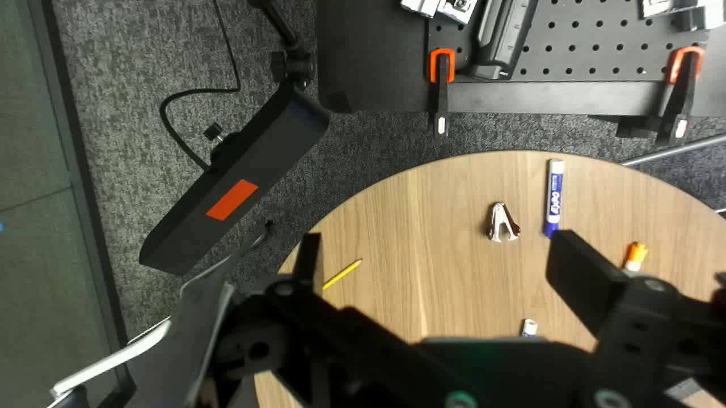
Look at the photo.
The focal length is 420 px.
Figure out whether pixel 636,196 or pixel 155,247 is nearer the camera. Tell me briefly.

Pixel 155,247.

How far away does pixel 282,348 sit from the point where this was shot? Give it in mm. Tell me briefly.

Estimated at 106 millimetres.

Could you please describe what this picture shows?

A camera on a gripper looks down at a wooden table holding a few stationery items, with a dark workbench, a black panel-like device and grey carpet around it.

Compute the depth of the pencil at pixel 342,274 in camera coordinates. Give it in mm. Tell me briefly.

Looks like 703 millimetres.

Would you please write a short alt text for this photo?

Overhead view of small office supplies on a wooden table, partly hidden by a black gripper.

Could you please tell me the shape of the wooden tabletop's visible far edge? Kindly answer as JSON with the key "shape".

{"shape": "curved"}

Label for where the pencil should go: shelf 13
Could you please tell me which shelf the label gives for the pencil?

The label gives shelf 13 for the pencil.

